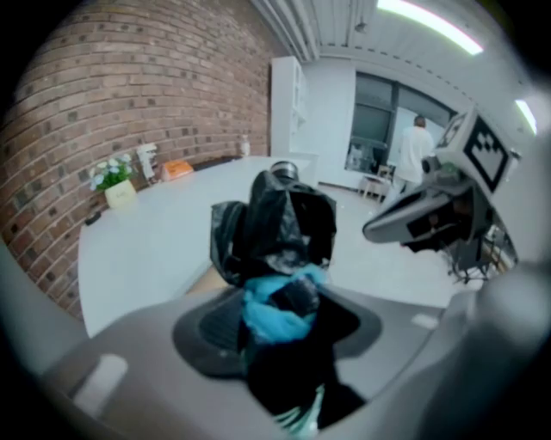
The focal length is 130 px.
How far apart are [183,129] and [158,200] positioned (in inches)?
19.93

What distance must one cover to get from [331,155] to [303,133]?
28.45 inches

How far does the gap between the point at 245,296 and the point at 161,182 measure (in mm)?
665

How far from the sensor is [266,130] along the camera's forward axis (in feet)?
4.518

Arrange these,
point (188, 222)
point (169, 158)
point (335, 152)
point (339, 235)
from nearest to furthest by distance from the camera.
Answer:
point (188, 222), point (169, 158), point (339, 235), point (335, 152)

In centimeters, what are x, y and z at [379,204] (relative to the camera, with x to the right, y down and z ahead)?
(202.8, -31.8, 217.9)

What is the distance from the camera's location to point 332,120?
1961 mm

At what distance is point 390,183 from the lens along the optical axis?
2049 millimetres

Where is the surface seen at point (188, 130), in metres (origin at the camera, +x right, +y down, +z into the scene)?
(-0.501, -0.508, 0.558)

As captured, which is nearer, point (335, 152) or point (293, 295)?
point (293, 295)

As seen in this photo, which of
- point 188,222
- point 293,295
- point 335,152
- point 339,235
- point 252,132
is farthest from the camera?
point 335,152

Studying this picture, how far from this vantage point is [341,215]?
177.9 cm

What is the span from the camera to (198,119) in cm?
58.8

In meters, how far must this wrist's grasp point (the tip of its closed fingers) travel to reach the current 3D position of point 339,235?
1.504

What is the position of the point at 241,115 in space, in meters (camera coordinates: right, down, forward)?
(-0.305, -0.901, 0.916)

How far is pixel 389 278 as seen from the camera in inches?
37.04

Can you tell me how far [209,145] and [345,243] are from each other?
1534 mm

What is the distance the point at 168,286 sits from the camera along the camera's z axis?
0.122 m

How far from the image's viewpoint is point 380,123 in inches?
68.46

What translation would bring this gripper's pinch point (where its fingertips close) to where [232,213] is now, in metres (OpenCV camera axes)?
(-0.048, -0.059, 0.001)

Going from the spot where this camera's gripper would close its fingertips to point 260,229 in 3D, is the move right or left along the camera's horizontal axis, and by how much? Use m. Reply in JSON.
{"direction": "left", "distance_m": 0.021}

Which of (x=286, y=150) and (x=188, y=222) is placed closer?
(x=188, y=222)

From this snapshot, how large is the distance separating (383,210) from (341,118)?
276.8 centimetres

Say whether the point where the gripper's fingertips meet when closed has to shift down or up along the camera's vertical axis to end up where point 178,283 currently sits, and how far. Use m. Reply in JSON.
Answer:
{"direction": "down", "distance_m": 0.025}

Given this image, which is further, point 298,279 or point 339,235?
point 339,235

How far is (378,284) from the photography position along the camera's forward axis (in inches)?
35.78

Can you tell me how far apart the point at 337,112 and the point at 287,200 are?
285.4 cm
